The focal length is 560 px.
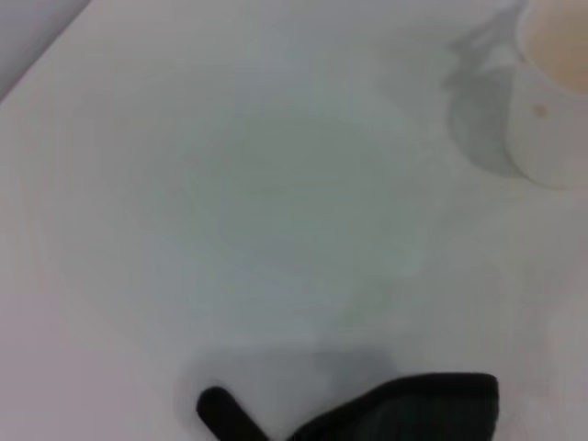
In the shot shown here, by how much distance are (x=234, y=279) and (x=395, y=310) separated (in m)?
0.085

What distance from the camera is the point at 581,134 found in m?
0.246

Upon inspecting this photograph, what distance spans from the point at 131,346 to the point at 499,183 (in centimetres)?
21.1

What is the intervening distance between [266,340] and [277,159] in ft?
0.345

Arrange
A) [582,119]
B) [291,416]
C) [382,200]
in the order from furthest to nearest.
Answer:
1. [382,200]
2. [291,416]
3. [582,119]

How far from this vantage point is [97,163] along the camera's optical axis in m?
0.341

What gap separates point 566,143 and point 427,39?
0.122 metres

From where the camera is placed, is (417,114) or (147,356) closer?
(147,356)

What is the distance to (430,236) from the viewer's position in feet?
0.958

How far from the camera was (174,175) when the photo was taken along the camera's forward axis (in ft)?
1.081

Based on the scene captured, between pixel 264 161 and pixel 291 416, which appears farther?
pixel 264 161

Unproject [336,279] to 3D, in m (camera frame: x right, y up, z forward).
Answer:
(0.025, -0.029, 0.289)

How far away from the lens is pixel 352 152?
31.9cm

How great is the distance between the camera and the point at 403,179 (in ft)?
1.008

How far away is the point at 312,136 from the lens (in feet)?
1.073

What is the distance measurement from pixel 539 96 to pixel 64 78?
290 mm

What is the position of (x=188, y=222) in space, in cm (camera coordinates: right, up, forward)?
(-5.6, 0.0, 31.5)

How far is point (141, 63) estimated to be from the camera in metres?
0.369

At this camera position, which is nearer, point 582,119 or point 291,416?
point 582,119

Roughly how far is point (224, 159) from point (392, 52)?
0.122 metres

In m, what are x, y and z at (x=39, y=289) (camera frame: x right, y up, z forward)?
(-0.137, -0.037, 0.311)

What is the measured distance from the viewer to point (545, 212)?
0.289 meters

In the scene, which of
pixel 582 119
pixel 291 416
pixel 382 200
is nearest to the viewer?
pixel 582 119
